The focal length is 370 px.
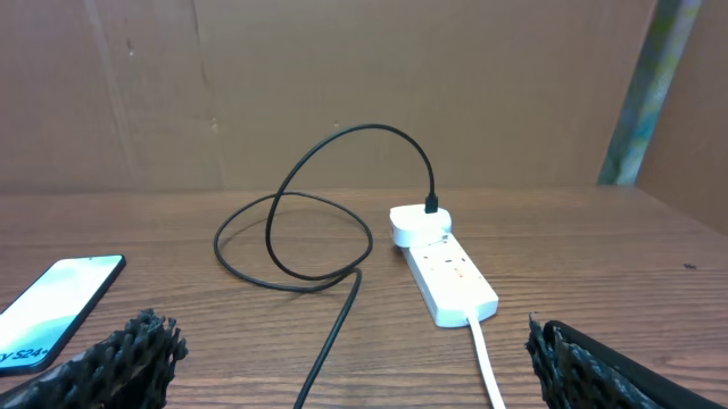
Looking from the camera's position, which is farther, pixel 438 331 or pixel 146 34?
pixel 146 34

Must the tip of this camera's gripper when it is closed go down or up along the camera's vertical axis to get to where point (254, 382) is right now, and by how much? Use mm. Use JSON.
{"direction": "down", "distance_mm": 107}

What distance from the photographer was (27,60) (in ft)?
1.721

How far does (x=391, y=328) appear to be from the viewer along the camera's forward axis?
34.3cm

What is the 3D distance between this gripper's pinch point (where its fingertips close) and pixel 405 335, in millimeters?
260

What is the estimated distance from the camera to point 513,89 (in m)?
0.577

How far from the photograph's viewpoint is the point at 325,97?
569 millimetres

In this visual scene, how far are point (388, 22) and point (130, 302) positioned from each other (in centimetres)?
47.9

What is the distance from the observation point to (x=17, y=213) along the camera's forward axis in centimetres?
54.5

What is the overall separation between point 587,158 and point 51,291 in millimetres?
773

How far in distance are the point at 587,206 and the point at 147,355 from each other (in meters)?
0.649

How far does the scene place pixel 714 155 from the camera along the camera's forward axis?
0.526 meters

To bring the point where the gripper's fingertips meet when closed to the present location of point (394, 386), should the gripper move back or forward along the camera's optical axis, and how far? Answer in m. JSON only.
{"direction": "forward", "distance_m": 0.192}

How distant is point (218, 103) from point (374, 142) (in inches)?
9.83

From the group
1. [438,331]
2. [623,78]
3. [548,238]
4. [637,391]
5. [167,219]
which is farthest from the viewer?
[623,78]

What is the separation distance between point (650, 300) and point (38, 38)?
83.5 cm

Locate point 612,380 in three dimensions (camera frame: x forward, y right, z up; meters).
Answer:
(0.069, 0.048, -0.034)

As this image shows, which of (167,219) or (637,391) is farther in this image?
(167,219)

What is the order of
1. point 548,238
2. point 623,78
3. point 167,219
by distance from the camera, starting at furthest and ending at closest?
point 623,78 → point 167,219 → point 548,238

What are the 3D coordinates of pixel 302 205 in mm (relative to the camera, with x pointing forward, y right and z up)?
(579, -91, -3)

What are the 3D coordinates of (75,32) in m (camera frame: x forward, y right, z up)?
(0.511, -0.398, 0.239)

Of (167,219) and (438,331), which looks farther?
(167,219)

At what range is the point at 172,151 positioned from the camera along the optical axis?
593 millimetres

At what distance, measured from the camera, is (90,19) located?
50.5cm

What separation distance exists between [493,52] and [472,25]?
0.052m

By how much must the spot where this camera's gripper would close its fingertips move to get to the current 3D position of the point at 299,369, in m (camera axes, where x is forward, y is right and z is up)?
(0.206, -0.049, -0.102)

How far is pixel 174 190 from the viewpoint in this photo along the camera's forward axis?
623mm
